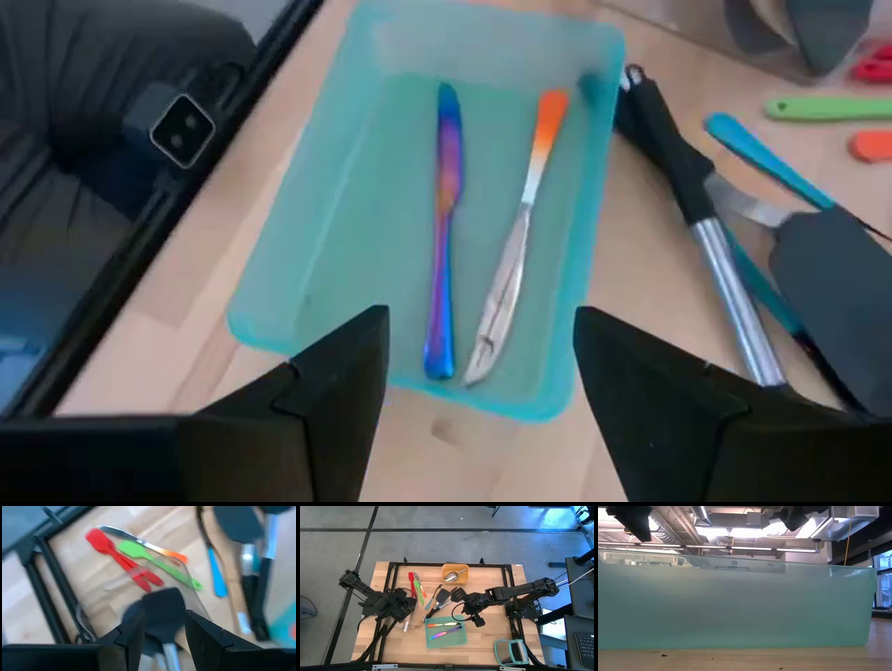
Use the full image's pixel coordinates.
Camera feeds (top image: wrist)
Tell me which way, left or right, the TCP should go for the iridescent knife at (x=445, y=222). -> Left, judging by the image.
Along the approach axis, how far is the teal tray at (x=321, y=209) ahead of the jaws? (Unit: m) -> 0.230 m or so.
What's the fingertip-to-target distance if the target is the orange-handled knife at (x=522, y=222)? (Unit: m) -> The orange-handled knife at (x=522, y=222) is 0.221 m away.
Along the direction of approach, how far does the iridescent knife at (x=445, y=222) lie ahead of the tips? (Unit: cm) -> Estimated 21.5 cm.
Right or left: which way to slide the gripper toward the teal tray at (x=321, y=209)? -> I'm going with left.
